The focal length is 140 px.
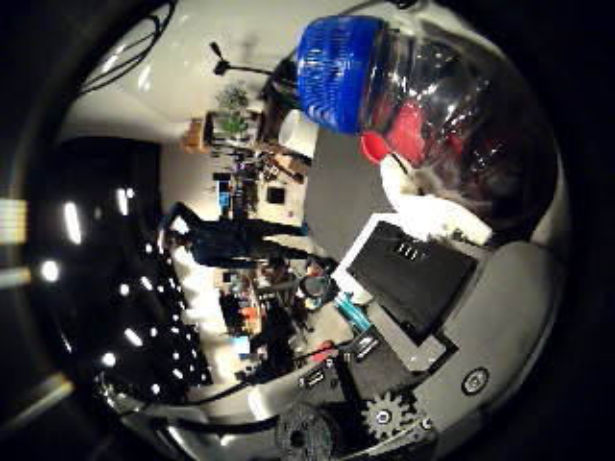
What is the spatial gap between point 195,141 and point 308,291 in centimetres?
250.5

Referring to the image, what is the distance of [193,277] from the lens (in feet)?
17.845

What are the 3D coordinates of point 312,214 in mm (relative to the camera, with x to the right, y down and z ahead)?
(21, -54, 596)

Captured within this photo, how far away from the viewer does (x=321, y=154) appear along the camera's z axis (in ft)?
1.750

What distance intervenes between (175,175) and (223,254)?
500.1 cm

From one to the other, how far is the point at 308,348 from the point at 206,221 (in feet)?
10.272

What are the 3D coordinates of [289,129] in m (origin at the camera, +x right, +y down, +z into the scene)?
(-0.141, -0.778, 1.037)

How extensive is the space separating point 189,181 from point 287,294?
16.305 feet

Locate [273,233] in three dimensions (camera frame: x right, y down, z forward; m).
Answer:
(-0.368, 0.064, 1.624)

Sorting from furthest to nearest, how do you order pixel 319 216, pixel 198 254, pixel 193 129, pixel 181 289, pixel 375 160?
pixel 181 289, pixel 193 129, pixel 198 254, pixel 319 216, pixel 375 160

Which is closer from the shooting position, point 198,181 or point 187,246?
point 187,246

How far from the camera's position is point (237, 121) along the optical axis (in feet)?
3.064

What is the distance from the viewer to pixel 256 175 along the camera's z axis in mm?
4803

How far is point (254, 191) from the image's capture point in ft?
16.794

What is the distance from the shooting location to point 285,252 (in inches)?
63.86

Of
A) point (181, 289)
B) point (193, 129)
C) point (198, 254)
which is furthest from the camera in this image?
point (181, 289)

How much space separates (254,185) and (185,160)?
267.0 centimetres

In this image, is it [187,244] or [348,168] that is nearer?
[348,168]

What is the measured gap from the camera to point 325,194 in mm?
522

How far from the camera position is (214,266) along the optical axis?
1283 mm

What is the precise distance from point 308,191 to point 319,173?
0.097 m

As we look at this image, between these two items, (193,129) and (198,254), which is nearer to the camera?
(198,254)

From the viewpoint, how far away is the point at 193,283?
5.501m
